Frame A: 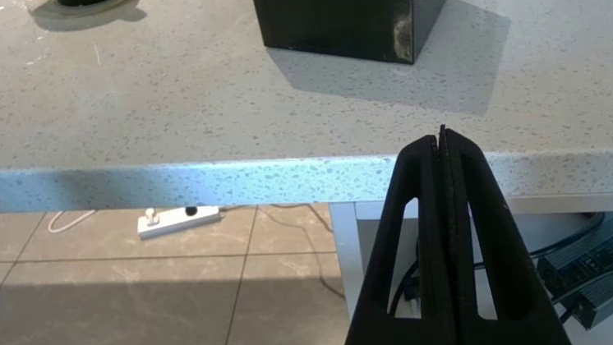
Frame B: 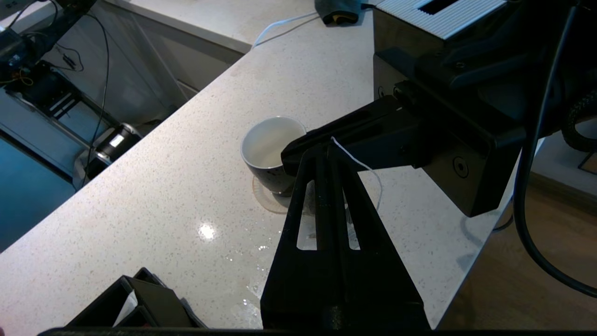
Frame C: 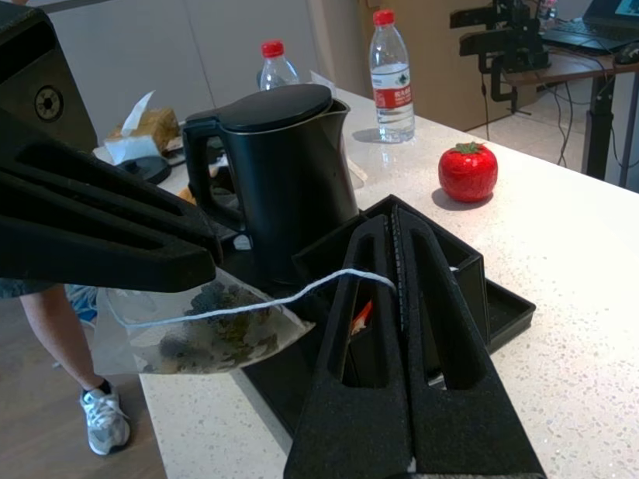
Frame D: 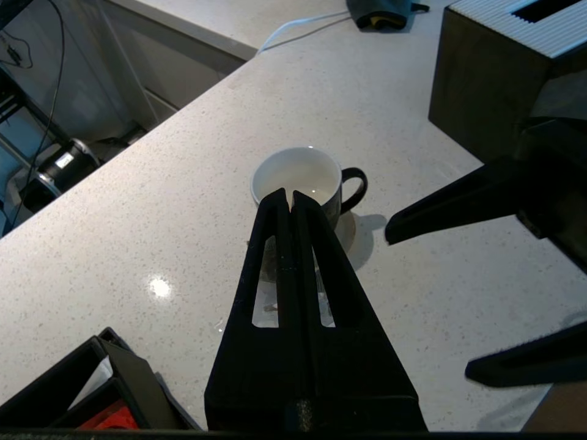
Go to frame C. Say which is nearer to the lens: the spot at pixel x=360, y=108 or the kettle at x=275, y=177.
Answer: The kettle at x=275, y=177.
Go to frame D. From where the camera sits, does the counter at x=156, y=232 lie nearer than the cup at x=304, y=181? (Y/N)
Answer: N.
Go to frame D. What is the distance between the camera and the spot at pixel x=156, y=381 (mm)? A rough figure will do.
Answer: Around 369 mm.
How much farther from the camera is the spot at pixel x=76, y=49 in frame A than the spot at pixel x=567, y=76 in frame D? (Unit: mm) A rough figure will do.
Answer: 79 mm.
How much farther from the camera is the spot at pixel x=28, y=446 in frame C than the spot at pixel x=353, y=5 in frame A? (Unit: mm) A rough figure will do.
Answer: 1213 mm.
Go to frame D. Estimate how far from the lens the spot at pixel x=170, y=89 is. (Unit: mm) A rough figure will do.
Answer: Around 1172 mm.
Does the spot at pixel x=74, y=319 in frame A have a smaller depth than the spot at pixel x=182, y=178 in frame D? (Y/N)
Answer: N.
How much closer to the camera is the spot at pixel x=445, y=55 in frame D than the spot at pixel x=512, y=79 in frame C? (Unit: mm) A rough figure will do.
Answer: 749 mm.
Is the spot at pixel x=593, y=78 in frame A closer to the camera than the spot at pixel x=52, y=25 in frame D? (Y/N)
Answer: Y.
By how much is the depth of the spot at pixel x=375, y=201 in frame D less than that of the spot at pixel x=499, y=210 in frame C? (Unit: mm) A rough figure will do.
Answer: 129 mm.
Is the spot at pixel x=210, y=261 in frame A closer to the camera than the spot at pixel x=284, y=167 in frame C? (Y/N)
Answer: N.
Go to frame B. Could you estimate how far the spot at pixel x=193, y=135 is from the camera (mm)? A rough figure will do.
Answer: Around 588 mm.
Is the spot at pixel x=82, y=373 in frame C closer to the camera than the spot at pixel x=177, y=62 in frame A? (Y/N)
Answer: N.
